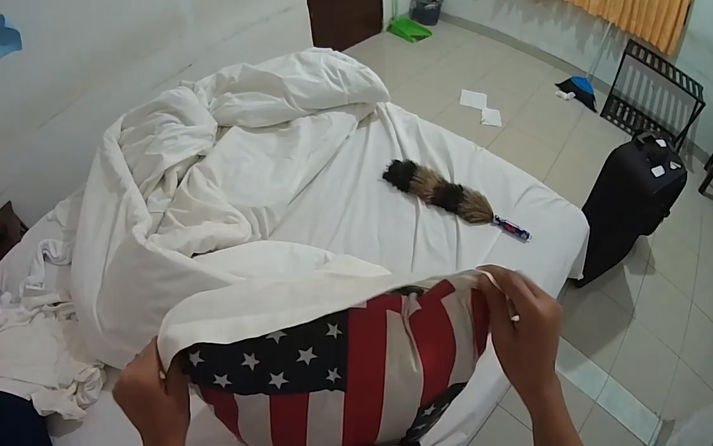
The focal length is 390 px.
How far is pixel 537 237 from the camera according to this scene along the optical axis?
1038 mm

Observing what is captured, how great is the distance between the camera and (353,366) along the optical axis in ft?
1.206

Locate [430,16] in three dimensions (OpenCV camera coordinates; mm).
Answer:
(723, -1861, 3118)

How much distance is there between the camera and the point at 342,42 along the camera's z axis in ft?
9.295

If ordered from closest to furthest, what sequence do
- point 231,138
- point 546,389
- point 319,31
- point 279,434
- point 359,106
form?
1. point 546,389
2. point 279,434
3. point 231,138
4. point 359,106
5. point 319,31

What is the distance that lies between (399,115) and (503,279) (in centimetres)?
110.4

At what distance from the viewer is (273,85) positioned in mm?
1225

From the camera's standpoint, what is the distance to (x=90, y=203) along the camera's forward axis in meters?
0.965

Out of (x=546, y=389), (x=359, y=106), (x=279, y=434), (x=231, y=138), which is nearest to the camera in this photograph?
(x=546, y=389)

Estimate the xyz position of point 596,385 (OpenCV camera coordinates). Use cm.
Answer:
(105.5, 64.9, 132.0)

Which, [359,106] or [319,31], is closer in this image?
[359,106]

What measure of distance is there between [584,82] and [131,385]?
3.165 metres

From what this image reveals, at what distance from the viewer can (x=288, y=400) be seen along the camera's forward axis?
365 mm

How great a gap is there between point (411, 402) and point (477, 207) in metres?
0.778

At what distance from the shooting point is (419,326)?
0.371 meters

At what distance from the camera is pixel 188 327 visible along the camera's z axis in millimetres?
328

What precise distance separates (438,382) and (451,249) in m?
0.676

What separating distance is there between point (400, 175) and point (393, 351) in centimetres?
82.1

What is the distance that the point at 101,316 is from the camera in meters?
0.772

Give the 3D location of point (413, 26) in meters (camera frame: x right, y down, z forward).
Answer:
(0.538, -1.696, 3.040)

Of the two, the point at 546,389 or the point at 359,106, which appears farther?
the point at 359,106

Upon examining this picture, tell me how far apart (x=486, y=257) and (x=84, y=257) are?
1.092 metres

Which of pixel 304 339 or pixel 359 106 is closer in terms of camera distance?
pixel 304 339
